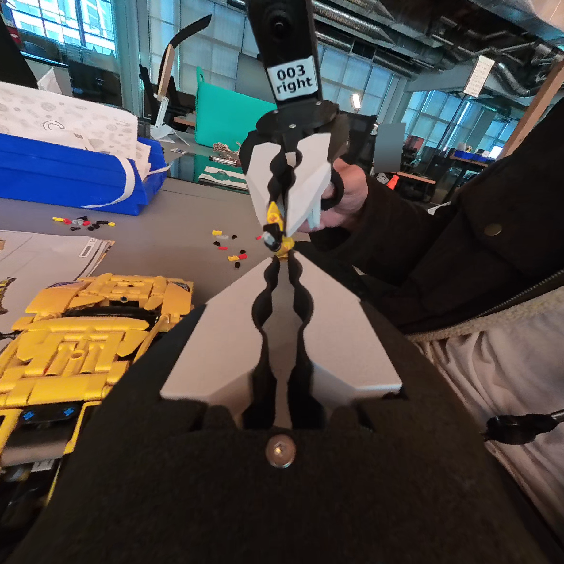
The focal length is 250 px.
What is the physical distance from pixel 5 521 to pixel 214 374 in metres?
0.133

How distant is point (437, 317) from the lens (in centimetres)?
30.6

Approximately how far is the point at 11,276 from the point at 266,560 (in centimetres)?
37.9

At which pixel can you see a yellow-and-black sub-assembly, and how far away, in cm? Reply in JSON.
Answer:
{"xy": [276, 229], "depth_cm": 14.1}

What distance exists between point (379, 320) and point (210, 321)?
0.060 metres

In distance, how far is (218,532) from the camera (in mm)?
41

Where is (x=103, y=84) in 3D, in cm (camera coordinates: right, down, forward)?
(-337.9, -372.9, 468.9)

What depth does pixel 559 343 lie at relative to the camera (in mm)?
219

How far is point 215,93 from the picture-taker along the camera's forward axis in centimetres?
114.8

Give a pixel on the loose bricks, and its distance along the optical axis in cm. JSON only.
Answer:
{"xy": [223, 248], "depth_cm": 43.3}

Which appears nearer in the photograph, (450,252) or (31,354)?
(31,354)

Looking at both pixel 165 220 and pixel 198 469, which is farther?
pixel 165 220

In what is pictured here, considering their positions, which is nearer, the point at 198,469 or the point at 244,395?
the point at 198,469

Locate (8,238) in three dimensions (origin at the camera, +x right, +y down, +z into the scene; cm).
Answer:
(-35.8, -5.7, 33.0)

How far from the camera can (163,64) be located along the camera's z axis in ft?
3.615

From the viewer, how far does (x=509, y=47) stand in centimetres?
384.5

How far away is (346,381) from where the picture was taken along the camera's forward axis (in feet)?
0.220

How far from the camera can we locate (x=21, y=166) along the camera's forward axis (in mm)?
382

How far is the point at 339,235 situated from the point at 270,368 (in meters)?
0.191
